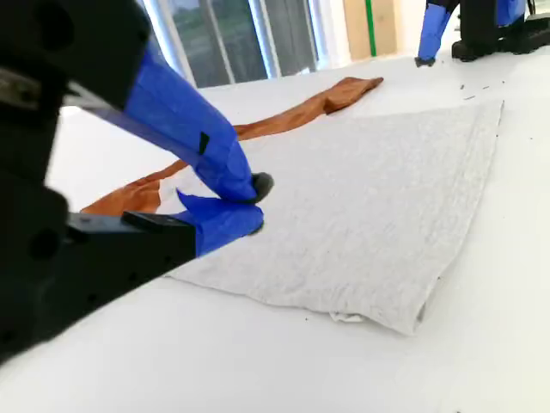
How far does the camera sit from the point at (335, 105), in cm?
roughly 48.4 cm
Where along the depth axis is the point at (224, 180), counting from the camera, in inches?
roughly 4.4 in
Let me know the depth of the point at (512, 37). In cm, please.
roughly 47.5 cm
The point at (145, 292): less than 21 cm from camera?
no
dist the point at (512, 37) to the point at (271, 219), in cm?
roughly 40.4 cm
